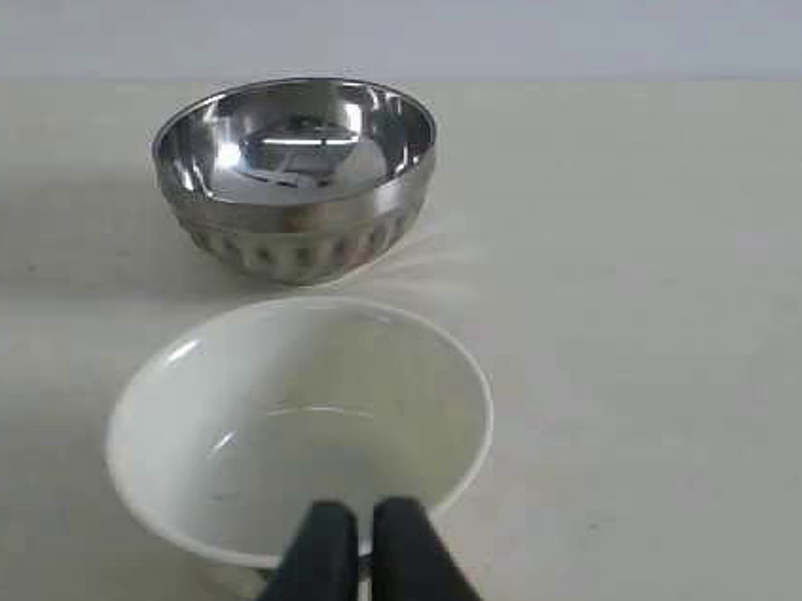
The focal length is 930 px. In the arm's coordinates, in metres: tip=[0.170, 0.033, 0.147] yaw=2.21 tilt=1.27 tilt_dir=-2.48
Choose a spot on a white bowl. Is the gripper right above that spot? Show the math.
White bowl: pixel (300, 425)
Where the gripper would land: below the image
Gap right in the image ≈ -0.035 m
Gap up in the image ≈ 0.196 m
Image right, in the arm's axes = (cos(yaw), sin(yaw)) = (cos(2.21), sin(2.21)) = (-0.597, 0.803)
Image up, in the arm's axes = (-sin(yaw), cos(yaw)) = (-0.803, -0.597)
Move = gap right · image right + gap up · image up = -0.035 · (-0.597, 0.803) + 0.196 · (-0.803, -0.597) = (-0.136, -0.145) m
Target = tip + move = (0.170, 0.033) + (-0.136, -0.145) = (0.034, -0.112) m
Distance to move = √((-0.136)² + (-0.145)²) = 0.199 m
Lined up (within 0.02 m)? 0.199 ≥ 0.02, so no
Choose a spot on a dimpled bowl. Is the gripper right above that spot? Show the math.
Dimpled bowl: pixel (294, 171)
Where the gripper would land: below the image
Gap right in the image ≈ -0.045 m
Gap up in the image ≈ 0.364 m
Image right, in the arm's axes = (cos(yaw), sin(yaw)) = (cos(2.21), sin(2.21)) = (-0.597, 0.803)
Image up, in the arm's axes = (-sin(yaw), cos(yaw)) = (-0.803, -0.597)
Move = gap right · image right + gap up · image up = -0.045 · (-0.597, 0.803) + 0.364 · (-0.803, -0.597) = (-0.265, -0.253) m
Target = tip + move = (0.170, 0.033) + (-0.265, -0.253) = (-0.095, -0.220) m
Distance to move = √((-0.265)² + (-0.253)²) = 0.366 m
Lined up (within 0.02 m)? 0.366 ≥ 0.02, so no
